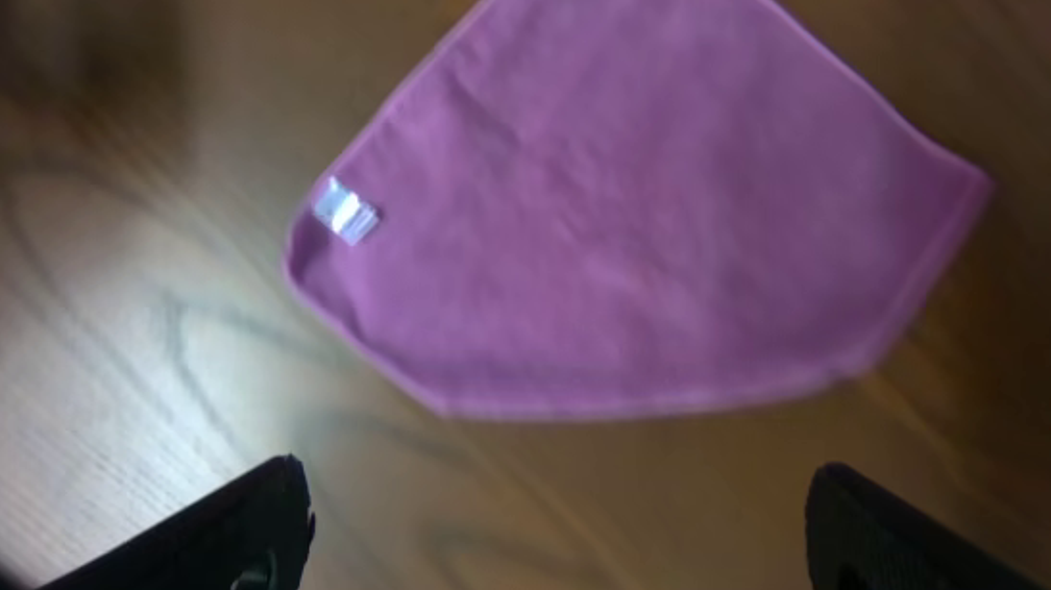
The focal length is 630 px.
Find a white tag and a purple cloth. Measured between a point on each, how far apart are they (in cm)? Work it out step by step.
White tag: at (346, 214), depth: about 33.6 cm
Purple cloth: at (661, 243), depth: about 35.4 cm
Gap in the image plane: about 17.4 cm
Depth gap = 35.4 - 33.6 = 1.8 cm
Total distance = sqrt(gap in the image plane^2 + depth gap^2) = sqrt(17.4^2 + 1.8^2) = 17.5 cm
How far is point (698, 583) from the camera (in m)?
0.364
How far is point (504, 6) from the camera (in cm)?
34.3
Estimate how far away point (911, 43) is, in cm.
36.7
